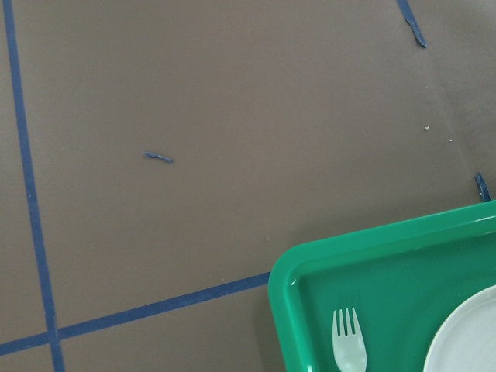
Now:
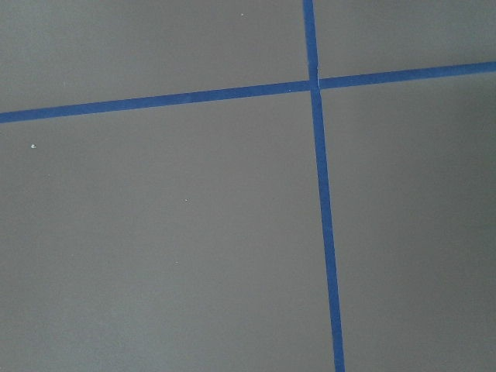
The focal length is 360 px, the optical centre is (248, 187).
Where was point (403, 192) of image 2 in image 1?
out of view
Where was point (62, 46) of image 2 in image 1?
out of view
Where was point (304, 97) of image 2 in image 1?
[44, 351]
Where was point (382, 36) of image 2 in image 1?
[116, 273]
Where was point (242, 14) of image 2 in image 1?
out of view
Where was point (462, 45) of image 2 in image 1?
[198, 269]
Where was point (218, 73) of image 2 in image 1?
out of view
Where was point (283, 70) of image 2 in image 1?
[20, 324]
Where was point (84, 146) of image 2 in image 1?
out of view
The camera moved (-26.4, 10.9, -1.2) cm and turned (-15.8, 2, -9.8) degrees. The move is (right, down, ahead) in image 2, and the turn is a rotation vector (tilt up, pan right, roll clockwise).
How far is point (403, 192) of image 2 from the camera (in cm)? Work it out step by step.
Same point in image 1: out of view, so can't triangulate
Depth by eye ≈ 35.3 cm
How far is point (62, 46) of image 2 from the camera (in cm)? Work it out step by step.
Same point in image 1: out of view, so can't triangulate
Depth by eye ≈ 35.4 cm
